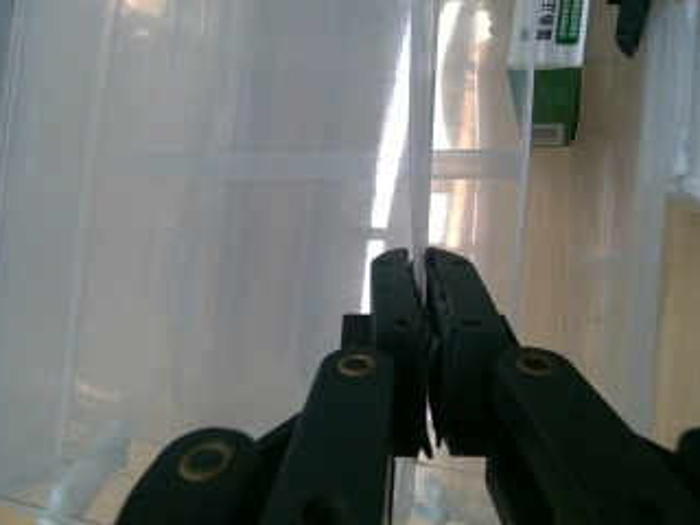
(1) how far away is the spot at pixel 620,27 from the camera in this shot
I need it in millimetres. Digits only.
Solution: 180
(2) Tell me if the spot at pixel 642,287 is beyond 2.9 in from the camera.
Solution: yep
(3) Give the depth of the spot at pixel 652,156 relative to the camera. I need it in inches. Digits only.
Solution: 6.3
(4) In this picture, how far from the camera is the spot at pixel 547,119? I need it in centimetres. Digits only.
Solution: 22.2
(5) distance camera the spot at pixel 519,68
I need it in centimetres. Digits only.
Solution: 18.1
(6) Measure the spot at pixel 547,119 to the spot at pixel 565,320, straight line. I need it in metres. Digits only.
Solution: 0.106
